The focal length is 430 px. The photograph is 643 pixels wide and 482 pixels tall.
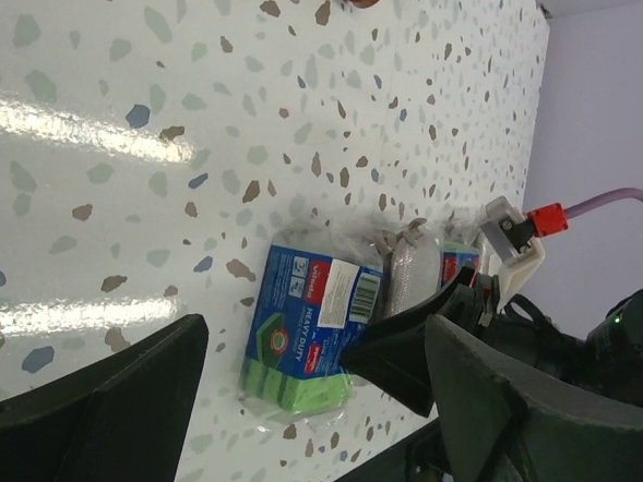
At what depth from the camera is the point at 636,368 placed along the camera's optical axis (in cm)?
22.0

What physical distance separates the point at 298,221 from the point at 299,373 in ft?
0.417

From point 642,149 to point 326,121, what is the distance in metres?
0.673

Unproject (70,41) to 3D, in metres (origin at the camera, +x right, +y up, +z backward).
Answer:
(-0.129, 0.102, -0.224)

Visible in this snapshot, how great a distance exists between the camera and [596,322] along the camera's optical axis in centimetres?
76.3

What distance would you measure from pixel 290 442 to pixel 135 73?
328 mm

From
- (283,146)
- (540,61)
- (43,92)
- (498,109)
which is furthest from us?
(540,61)

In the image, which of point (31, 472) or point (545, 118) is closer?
point (31, 472)

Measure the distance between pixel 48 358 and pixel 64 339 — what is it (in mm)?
12

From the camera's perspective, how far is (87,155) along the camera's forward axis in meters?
0.236

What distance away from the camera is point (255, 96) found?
315mm

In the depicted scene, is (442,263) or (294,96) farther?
(442,263)

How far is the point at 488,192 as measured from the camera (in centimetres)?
68.0

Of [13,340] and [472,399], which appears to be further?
[13,340]

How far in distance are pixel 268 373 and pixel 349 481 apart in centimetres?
24.6

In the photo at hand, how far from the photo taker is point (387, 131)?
17.52 inches

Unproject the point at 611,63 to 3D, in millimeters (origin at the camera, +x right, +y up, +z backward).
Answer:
(540, 330, -771)

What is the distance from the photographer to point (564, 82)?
818 mm

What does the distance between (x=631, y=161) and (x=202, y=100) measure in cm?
78.7

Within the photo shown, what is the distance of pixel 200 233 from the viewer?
29.5 cm

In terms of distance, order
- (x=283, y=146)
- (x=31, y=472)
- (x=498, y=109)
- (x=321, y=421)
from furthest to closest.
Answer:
(x=498, y=109)
(x=321, y=421)
(x=283, y=146)
(x=31, y=472)

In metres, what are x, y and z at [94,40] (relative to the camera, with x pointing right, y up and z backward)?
(-0.121, 0.107, -0.232)

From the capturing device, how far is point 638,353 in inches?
8.52
